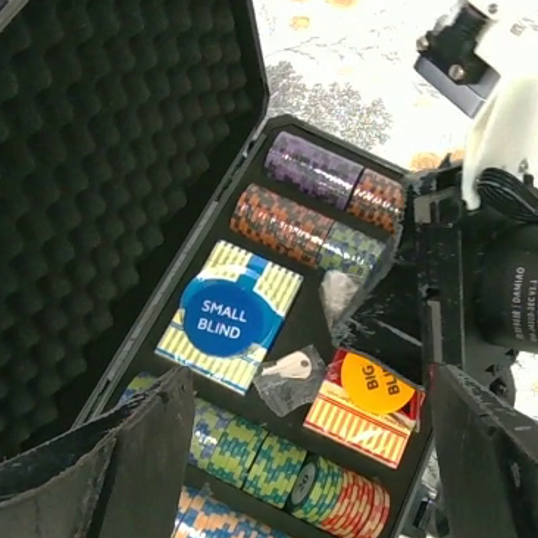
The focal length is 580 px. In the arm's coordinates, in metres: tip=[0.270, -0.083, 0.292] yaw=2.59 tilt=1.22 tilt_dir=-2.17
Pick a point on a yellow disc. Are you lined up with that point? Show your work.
Yellow disc: at (377, 391)
Where the gripper would land if it went straight down: (272, 464)
Error right in the picture ≈ 0.064 m
Error up in the picture ≈ 0.044 m
Picture right, in the arm's axes = (cos(yaw), sin(yaw)) = (cos(2.59), sin(2.59)) = (-0.852, 0.524)
Picture up, in the arm's axes = (-sin(yaw), cos(yaw)) = (-0.524, -0.852)
Move = error right × picture right + error up × picture up = 0.064 × (-0.852, 0.524) + 0.044 × (-0.524, -0.852) = (-0.078, -0.004) m
Target = tip + move = (0.270, -0.083) + (-0.078, -0.004) = (0.192, -0.087) m
Distance to move = √((-0.078)² + (-0.004)²) = 0.078 m
Lined up (within 0.02 m)? 0.078 ≥ 0.02, so no
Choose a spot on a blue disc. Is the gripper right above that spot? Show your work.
Blue disc: at (224, 310)
Where the gripper would land if it went straight down: (272, 464)
Error right in the picture ≈ -0.033 m
Error up in the picture ≈ 0.094 m
Picture right, in the arm's axes = (cos(yaw), sin(yaw)) = (cos(2.59), sin(2.59)) = (-0.852, 0.524)
Picture up, in the arm's axes = (-sin(yaw), cos(yaw)) = (-0.524, -0.852)
Move = error right × picture right + error up × picture up = -0.033 × (-0.852, 0.524) + 0.094 × (-0.524, -0.852) = (-0.021, -0.097) m
Target = tip + move = (0.270, -0.083) + (-0.021, -0.097) = (0.249, -0.180) m
Distance to move = √((-0.021)² + (-0.097)²) = 0.099 m
Lined up (within 0.02 m)? 0.099 ≥ 0.02, so no
